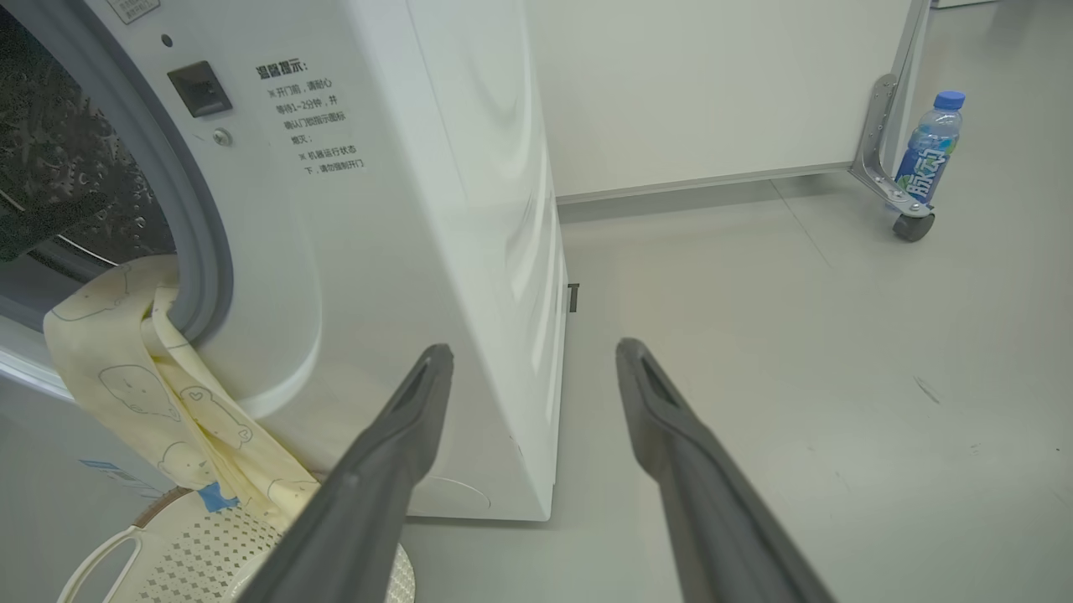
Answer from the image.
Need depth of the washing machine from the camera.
18.0 cm.
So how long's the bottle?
17.5 cm.
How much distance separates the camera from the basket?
45.1 cm.
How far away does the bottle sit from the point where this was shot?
67.1 cm.
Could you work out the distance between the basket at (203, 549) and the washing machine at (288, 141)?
52.7 cm.
